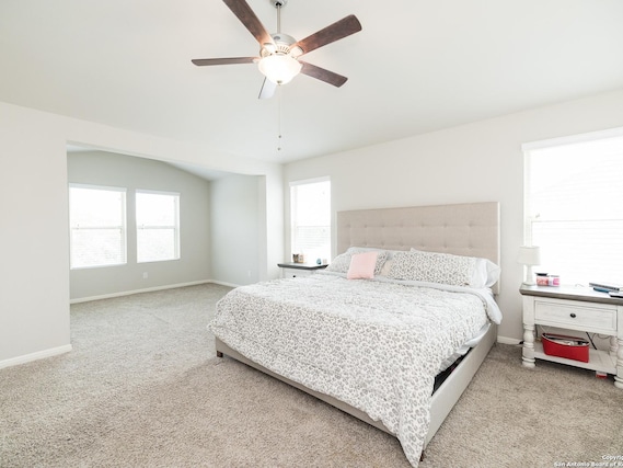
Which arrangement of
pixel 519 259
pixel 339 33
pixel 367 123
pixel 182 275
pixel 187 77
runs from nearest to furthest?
pixel 339 33 → pixel 187 77 → pixel 519 259 → pixel 367 123 → pixel 182 275

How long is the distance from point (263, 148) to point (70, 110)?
2.28m

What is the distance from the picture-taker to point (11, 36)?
1808 millimetres

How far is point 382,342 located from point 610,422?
157 centimetres

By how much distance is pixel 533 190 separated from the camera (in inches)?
125

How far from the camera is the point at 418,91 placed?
2678 millimetres

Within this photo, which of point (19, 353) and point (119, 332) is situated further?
point (119, 332)

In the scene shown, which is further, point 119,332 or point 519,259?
point 119,332

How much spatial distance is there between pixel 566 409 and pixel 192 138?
177 inches

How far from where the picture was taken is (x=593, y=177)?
2.87 meters

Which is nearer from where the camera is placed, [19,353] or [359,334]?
[359,334]

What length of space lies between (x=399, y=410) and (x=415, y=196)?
284 cm

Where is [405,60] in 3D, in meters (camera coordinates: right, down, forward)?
(0.69, -1.27, 2.21)

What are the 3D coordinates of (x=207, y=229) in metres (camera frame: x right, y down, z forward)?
(-2.49, -0.10, 6.94)

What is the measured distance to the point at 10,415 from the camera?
6.25 feet

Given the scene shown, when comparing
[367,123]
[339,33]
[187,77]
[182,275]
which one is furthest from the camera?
[182,275]

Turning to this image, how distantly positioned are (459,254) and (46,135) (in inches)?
181

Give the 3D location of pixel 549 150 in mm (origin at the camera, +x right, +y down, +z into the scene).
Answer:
(2364, -831, 3071)

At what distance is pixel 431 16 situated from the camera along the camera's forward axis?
69.9 inches

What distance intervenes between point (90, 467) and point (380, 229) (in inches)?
140

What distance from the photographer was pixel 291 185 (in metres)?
5.32

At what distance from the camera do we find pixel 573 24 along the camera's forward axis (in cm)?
188

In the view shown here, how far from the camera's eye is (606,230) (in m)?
2.81
